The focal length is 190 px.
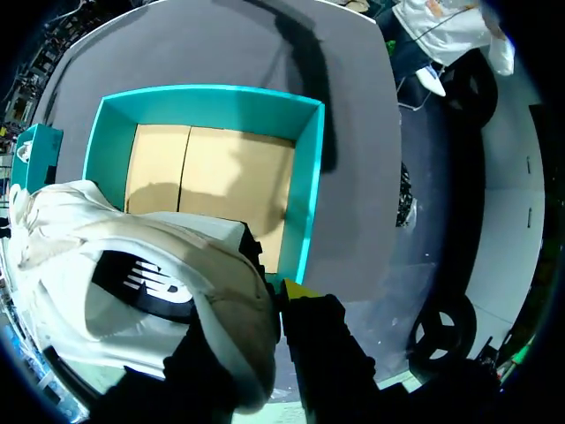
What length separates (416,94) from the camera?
1.26m

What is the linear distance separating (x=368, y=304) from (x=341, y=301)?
125.3 centimetres

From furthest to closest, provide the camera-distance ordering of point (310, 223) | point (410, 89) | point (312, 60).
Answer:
point (410, 89), point (312, 60), point (310, 223)

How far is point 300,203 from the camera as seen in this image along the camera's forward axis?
268mm

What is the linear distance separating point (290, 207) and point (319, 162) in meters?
0.12

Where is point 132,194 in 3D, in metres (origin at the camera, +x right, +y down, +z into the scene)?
(-0.311, -0.036, 0.317)

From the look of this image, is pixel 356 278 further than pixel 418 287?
No

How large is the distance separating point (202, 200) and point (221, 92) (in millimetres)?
202

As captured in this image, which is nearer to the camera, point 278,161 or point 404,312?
point 278,161

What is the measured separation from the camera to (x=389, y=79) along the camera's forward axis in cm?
37.5

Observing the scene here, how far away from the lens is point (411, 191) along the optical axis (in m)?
1.29

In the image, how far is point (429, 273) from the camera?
4.696 feet

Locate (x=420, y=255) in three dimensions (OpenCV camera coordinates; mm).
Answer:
(1397, 428, 1375)

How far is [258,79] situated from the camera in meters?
0.33

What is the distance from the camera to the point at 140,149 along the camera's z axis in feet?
1.02

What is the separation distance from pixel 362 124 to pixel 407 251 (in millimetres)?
1471

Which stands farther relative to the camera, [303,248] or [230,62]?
[230,62]

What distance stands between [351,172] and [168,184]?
383 millimetres

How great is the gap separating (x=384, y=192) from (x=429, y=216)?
155.6cm

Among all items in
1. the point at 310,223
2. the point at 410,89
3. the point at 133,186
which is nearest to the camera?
the point at 310,223

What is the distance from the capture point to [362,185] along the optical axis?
1.249 feet

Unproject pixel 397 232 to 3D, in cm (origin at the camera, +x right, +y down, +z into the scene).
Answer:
(99.9, 17.5, 129.9)

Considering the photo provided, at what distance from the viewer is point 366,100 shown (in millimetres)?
369
